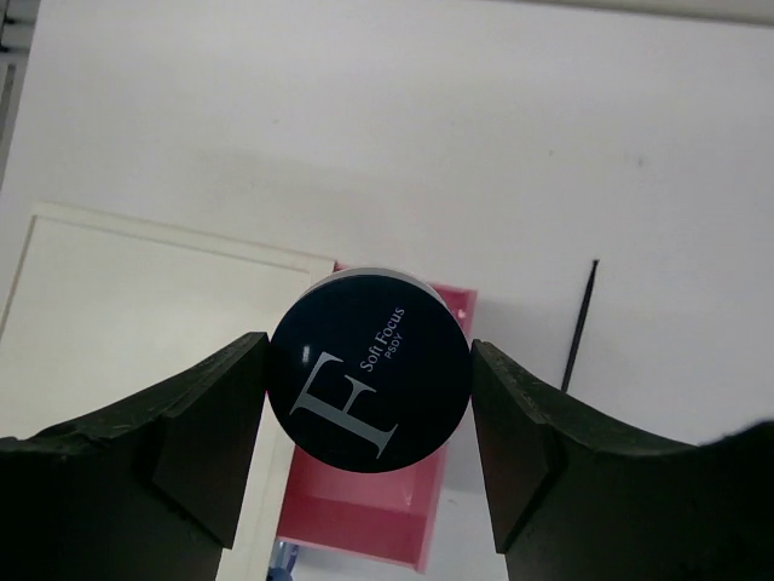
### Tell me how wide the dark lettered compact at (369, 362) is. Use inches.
Maybe 2.3 inches.

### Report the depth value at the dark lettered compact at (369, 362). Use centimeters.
Roughly 13.6 centimeters.

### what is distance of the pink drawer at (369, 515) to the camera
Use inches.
The pink drawer at (369, 515) sits about 11.6 inches away.

